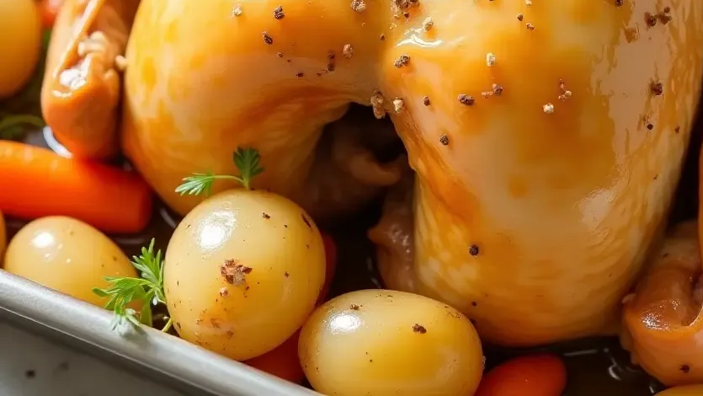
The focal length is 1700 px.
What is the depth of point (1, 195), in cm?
50.8
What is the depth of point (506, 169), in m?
0.444
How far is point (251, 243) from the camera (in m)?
0.455
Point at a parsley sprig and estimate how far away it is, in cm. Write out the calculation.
Position in the image: (137, 290)
Edge pixels: (117, 326), (158, 249)
Apparent span = √((158 − 117)² + (326 − 249)²) = 87 px
Physical span ≈ 2.4 cm
Depth = focal length × physical span / apparent span = 1700 × 2.4 / 87 = 46.9 cm
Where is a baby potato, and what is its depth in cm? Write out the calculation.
Position in the image: (242, 272)
Edge pixels: (198, 345), (290, 201)
Apparent span = √((290 − 198)² + (345 − 201)²) = 171 px
Physical span ≈ 4.6 cm
Depth = focal length × physical span / apparent span = 1700 × 4.6 / 171 = 45.7 cm
